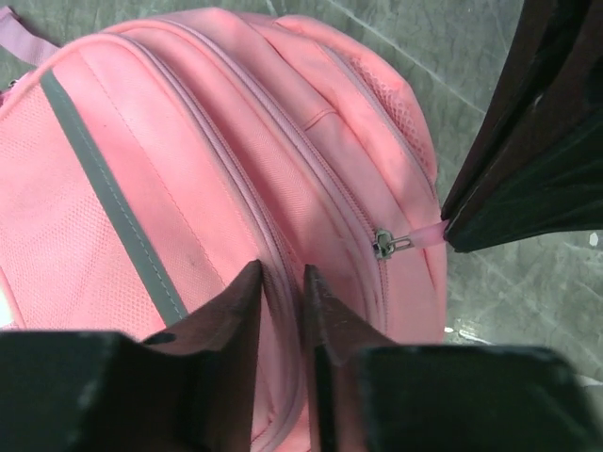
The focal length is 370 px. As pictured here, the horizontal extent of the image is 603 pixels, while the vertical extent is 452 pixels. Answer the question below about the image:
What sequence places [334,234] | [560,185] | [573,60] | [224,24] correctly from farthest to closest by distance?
[224,24]
[334,234]
[560,185]
[573,60]

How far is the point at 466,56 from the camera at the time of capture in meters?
0.249

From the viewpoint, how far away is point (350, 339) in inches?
3.03

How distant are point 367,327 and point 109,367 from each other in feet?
0.209

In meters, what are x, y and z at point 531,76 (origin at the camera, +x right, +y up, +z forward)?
(0.056, 0.037, 0.089)

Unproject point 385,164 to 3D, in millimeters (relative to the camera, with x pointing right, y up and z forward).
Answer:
(41, 31, 179)

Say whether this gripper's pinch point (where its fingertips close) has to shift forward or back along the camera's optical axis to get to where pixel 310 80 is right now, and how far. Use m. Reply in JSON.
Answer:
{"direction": "forward", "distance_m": 0.039}

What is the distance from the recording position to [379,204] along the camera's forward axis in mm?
167

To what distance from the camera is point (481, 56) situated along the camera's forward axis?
247 mm

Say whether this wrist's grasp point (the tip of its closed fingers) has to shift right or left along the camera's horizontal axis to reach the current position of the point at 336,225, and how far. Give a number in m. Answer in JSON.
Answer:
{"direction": "right", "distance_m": 0.021}

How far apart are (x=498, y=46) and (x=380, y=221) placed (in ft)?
0.573

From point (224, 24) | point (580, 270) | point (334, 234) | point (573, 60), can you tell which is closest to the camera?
point (573, 60)

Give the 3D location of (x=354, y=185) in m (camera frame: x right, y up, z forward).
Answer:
(0.024, 0.019, 0.165)

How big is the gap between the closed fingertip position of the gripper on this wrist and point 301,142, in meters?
0.054

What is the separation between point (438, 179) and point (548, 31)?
0.570 feet

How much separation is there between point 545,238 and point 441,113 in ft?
0.349

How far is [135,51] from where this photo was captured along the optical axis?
0.155 metres

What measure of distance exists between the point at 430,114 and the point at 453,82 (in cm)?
2.6

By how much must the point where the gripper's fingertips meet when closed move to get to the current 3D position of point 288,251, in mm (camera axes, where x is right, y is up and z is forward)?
(1, 8, -4)

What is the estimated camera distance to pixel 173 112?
0.150m

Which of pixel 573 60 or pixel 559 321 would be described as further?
pixel 559 321

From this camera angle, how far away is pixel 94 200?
0.156m

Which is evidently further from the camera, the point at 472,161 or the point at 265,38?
the point at 265,38

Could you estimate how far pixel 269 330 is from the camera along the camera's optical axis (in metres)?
0.137

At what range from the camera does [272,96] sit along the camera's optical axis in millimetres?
165

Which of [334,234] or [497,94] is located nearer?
[497,94]

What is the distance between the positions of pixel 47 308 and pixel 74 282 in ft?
0.067
